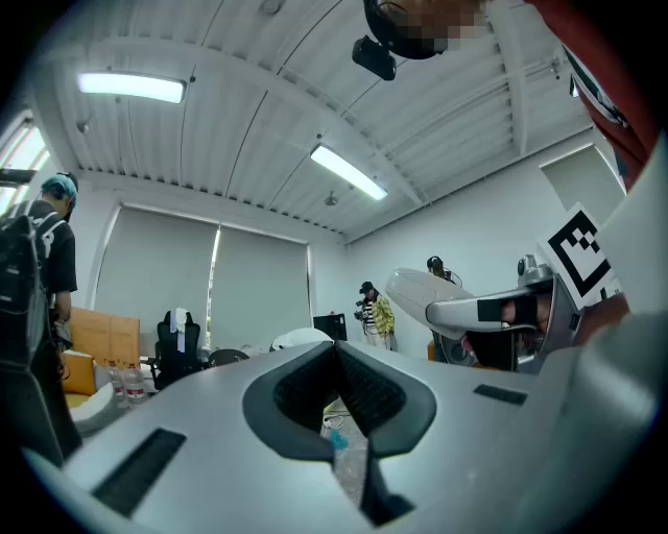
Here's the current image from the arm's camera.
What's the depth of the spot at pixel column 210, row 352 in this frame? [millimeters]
Depth: 1920 millimeters.

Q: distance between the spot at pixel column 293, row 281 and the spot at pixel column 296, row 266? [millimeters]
342 millimeters or so.

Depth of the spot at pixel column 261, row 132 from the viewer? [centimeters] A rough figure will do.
Its depth is about 150 centimeters.

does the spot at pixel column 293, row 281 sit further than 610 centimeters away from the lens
Nope

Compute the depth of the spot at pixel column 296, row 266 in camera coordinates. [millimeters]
It's 3445 millimeters away.

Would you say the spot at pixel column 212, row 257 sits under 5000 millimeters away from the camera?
Yep

